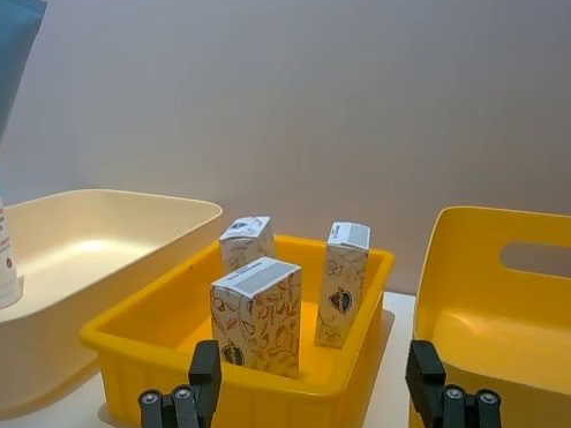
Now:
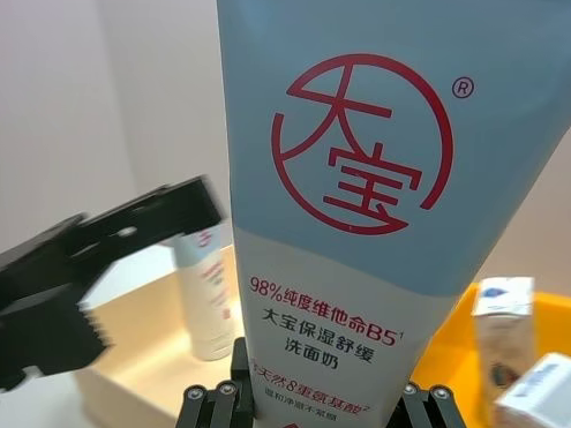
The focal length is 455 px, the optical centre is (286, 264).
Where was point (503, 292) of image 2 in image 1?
[245, 224]
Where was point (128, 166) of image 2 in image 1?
out of view
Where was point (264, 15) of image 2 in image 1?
out of view
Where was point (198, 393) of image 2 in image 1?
on the gripper
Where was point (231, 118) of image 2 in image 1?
out of view
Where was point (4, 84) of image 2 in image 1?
out of view
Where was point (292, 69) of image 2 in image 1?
out of view
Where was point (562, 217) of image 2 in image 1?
[308, 179]
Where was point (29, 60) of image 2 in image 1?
out of view
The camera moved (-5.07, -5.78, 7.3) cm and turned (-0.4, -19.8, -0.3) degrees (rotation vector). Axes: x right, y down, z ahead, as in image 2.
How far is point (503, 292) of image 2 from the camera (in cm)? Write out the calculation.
Match in image 1: (245, 224)
Lens distortion: small
Corrected for the turn = (245, 224) rotated by (0.4, 19.8, 0.3) degrees = (405, 220)
Shift in x = 405 - 503 = -98 px
Pixels from centre = 405 - 286 = 119 px
Depth = (focal length * move right - pixels from centre * move ahead) / shift = (455 * (-5.07) - 119 * 7.3) / (-98) = (-2306.85 - 868.7) / (-98) = -3175.55 / (-98) = 32.4 cm
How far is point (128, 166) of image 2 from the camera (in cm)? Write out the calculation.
Match in image 1: out of view, so can't triangulate
Estimated depth ≈ 83.0 cm
